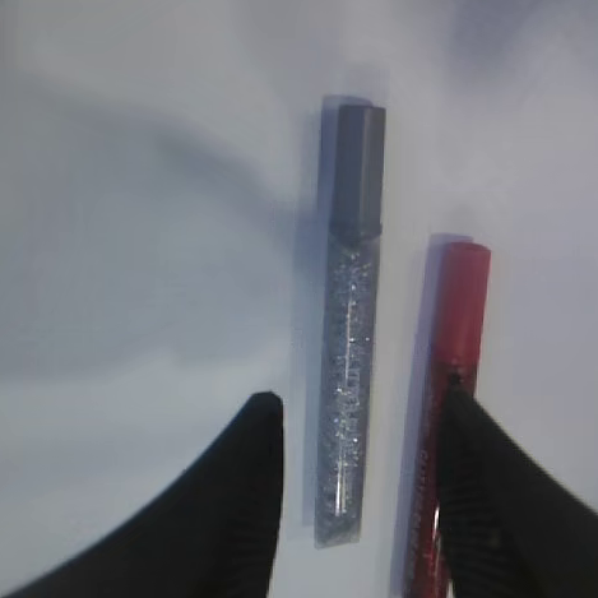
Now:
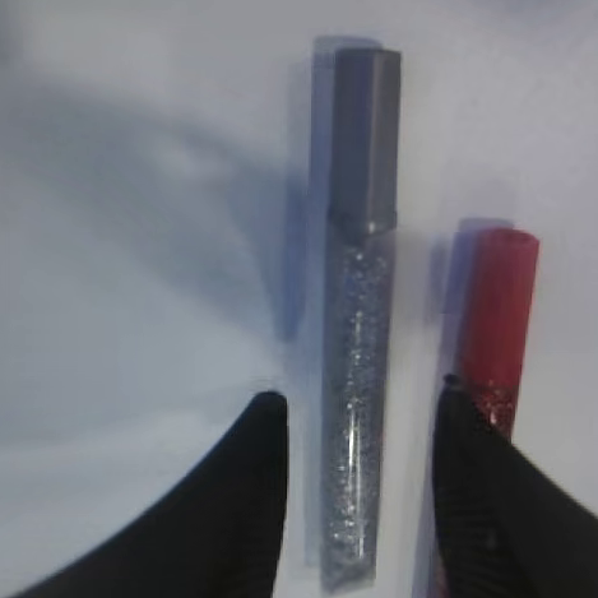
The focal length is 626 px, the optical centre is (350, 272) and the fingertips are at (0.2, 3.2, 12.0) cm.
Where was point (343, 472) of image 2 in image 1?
[335, 432]
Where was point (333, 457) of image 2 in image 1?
[327, 419]
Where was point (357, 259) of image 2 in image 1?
[351, 258]
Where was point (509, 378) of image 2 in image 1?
[470, 358]
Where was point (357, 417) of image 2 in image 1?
[348, 385]
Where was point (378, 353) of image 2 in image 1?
[366, 333]
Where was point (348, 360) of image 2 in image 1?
[342, 339]
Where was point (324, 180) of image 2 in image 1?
[328, 200]
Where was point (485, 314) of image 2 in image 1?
[450, 305]
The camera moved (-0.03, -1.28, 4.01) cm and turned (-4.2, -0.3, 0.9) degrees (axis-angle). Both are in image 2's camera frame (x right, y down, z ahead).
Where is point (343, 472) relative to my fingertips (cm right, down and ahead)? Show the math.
Match in image 1: (335, 432)
Lens distortion: small
With the camera's turn undone = (335, 432) rotated by (4.2, 0.3, -0.9) degrees = (341, 384)
Parallax in y = 384 - 472 = -88 px
Pixels from centre = 384 - 272 = 112 px
Depth = (focal length * move down - pixels from centre * move ahead) / parallax = (626 * (-1.28) - 112 * 4.01) / (-88) = (-801.28 - 449.12) / (-88) = -1250.4 / (-88) = 14.2 cm
Right of the camera = (x - centre x) * depth / focal length = (343 - 350) * 14.2 / 626 = -0.2 cm
Down from the camera = (y - centre y) * depth / focal length = (472 - 272) * 14.2 / 626 = 4.5 cm
Offset = (right, down, depth) - fingertips = (-0.2, 4.5, 14.2) - (0.2, 3.2, 12.0) = (-0.4, 1.3, 2.2) cm
Is that point where the fingertips would close? no
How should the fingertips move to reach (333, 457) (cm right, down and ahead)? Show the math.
Match in image 1: (327, 419)
Lens distortion: small
With the camera's turn undone = (327, 419) rotated by (4.2, 0.3, -0.9) degrees = (333, 372)
Parallax in y = 372 - 457 = -85 px
Pixels from centre = 372 - 272 = 100 px
Depth = (focal length * move down - pixels from centre * move ahead) / parallax = (626 * (-1.28) - 100 * 4.01) / (-85) = (-801.28 - 401) / (-85) = -1202.28 / (-85) = 14.1 cm
Right of the camera = (x - centre x) * depth / focal length = (333 - 350) * 14.1 / 626 = -0.4 cm
Down from the camera = (y - centre y) * depth / focal length = (457 - 272) * 14.1 / 626 = 4.2 cm
Offset = (right, down, depth) - fingertips = (-0.4, 4.2, 14.1) - (0.2, 3.2, 12.0) = (-0.6, 1.0, 2.1) cm
Is that point where the fingertips would close? no
